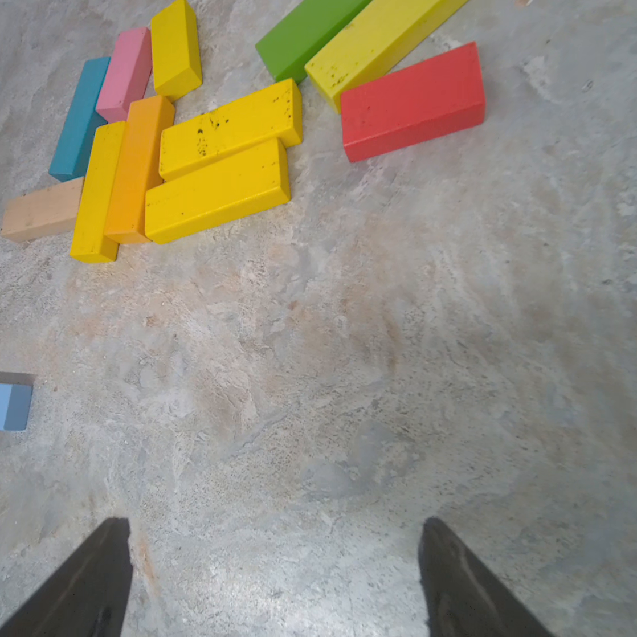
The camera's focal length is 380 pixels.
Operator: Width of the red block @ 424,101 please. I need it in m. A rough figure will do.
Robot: 0.03
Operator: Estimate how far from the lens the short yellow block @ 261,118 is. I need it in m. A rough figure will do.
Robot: 0.21
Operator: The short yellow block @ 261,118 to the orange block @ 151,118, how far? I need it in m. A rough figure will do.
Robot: 0.09
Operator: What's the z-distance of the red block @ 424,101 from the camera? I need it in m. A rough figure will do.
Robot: 0.17
